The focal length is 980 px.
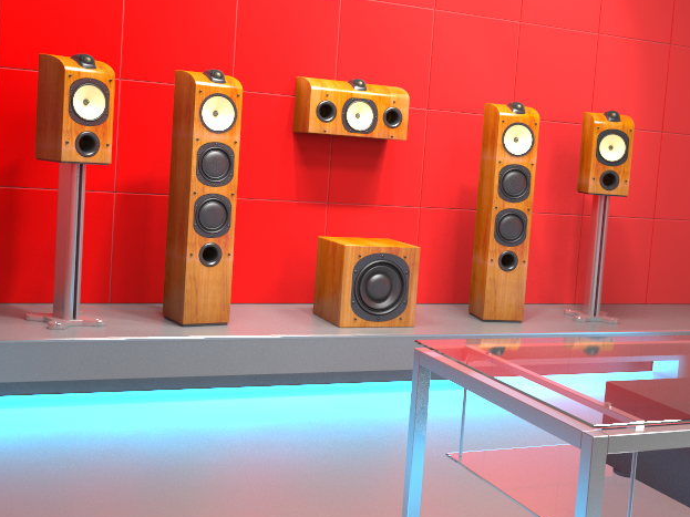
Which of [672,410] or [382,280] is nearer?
[672,410]

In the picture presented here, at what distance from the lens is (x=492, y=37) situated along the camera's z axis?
503cm

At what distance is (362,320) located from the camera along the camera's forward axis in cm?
430

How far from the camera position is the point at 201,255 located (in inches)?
160

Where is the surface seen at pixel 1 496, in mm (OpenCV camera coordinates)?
(-938, 653, 2803)

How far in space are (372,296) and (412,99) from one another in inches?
45.7

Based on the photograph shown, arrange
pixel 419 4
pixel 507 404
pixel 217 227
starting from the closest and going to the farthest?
pixel 507 404
pixel 217 227
pixel 419 4

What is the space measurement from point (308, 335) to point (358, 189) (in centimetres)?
109

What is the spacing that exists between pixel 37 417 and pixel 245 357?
31.4 inches

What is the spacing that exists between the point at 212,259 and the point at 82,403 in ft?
2.51

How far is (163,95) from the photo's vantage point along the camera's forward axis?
14.7 feet

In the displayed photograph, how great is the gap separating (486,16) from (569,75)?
59cm

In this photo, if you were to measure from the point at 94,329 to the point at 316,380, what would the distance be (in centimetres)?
95

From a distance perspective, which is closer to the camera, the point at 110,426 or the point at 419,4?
the point at 110,426

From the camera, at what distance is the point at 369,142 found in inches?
191

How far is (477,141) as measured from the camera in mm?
5072

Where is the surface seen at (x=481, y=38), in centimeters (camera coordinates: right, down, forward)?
(70, -114, 500)

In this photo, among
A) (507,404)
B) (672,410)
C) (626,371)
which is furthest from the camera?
(626,371)

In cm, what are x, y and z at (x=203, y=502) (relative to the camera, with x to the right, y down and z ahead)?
(-40, 69, 283)

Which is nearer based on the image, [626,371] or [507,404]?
[507,404]

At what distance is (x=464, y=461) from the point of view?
69.2 inches

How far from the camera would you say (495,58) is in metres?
5.05

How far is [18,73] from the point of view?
14.0 ft
